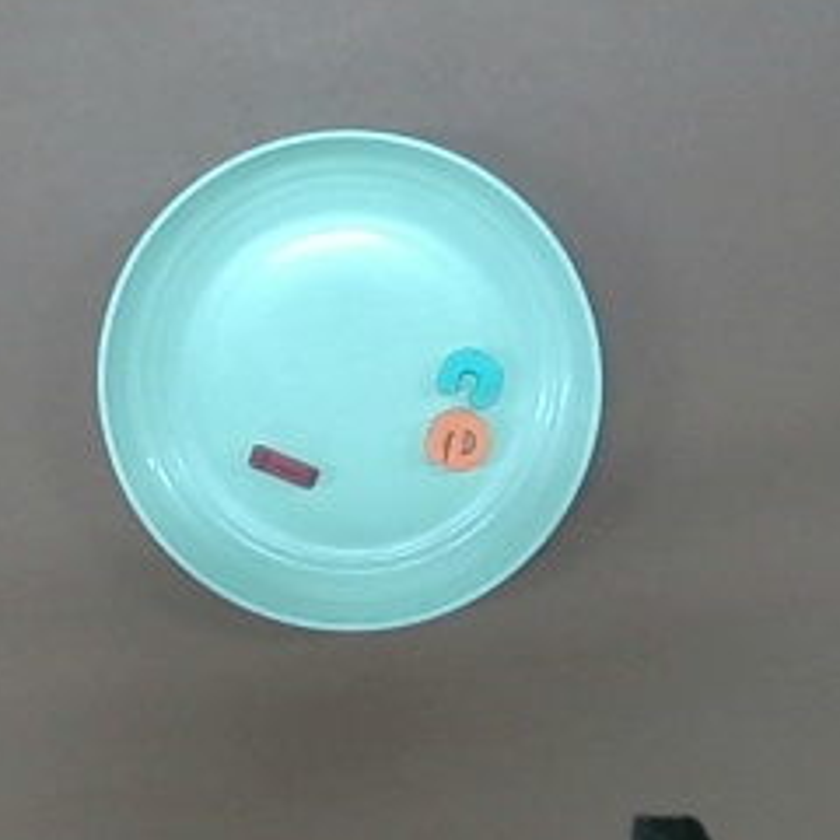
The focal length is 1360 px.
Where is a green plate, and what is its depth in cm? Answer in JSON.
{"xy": [344, 292], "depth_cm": 54.9}
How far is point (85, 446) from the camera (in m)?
0.565
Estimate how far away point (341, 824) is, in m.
0.573
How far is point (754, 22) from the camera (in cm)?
53.9
